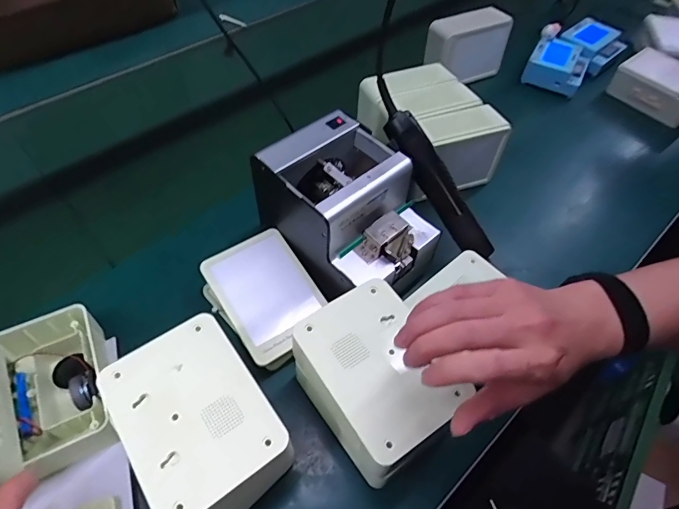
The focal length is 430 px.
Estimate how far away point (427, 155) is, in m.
0.492
